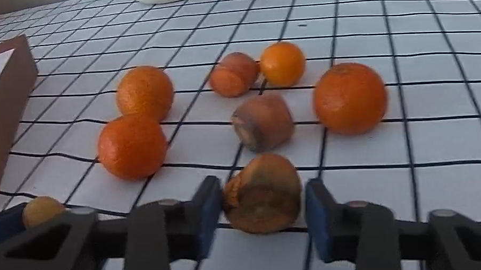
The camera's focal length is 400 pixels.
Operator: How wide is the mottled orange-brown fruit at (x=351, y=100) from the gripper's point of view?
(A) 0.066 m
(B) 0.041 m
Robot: B
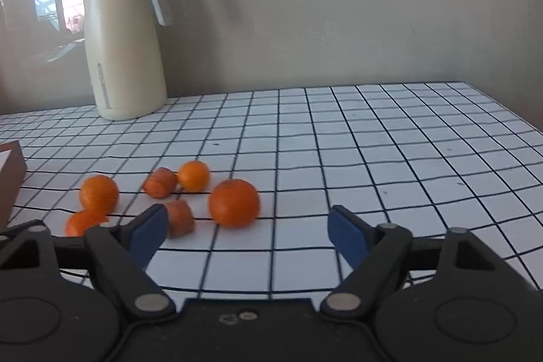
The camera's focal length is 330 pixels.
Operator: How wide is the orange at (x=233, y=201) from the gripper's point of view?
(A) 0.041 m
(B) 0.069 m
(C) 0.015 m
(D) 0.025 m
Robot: A
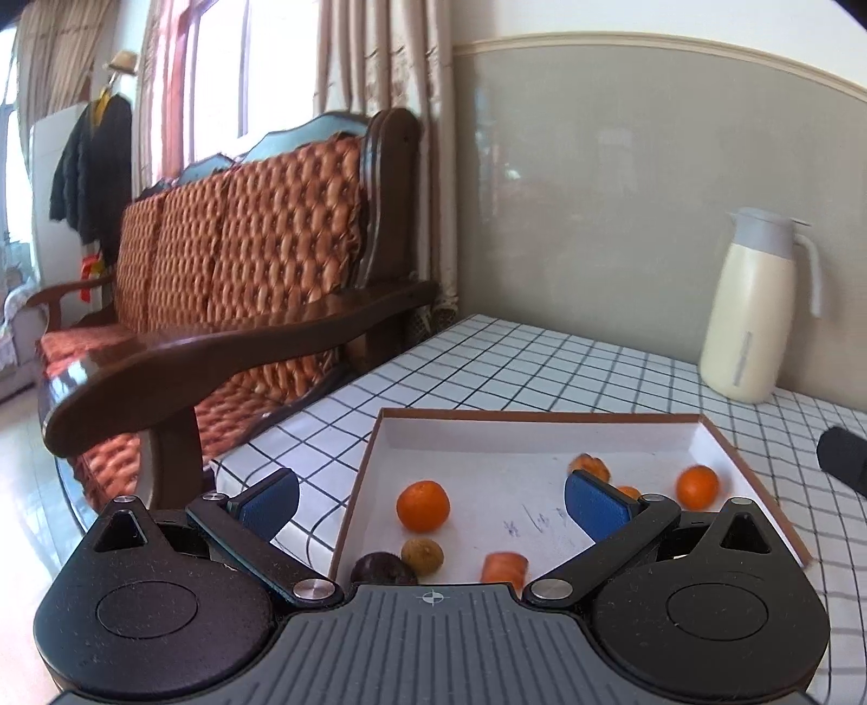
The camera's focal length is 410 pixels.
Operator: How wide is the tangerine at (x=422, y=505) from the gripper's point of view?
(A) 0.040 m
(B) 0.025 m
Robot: A
